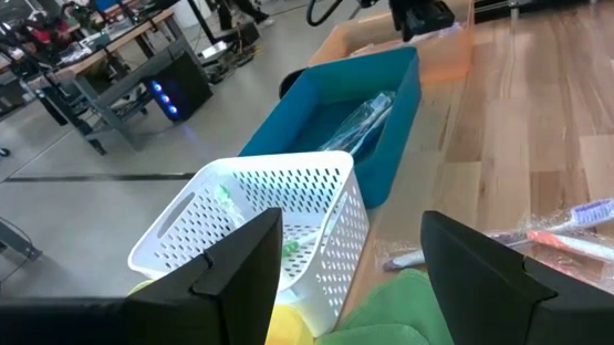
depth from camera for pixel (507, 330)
0.064 m
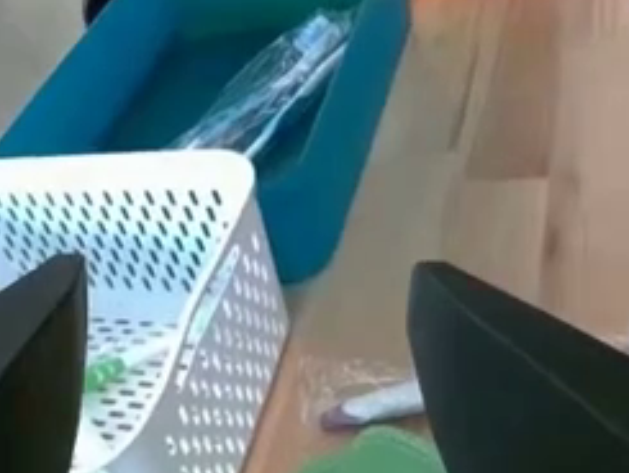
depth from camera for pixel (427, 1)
0.551 m
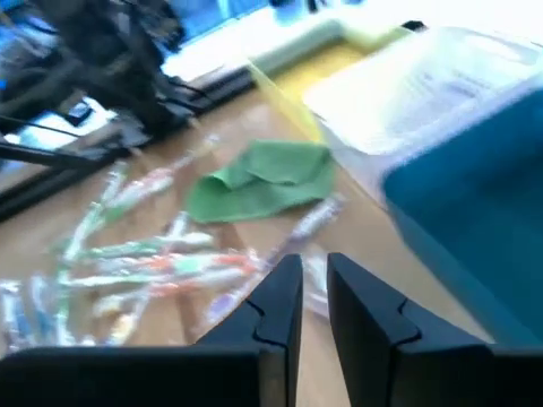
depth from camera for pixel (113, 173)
0.590 m
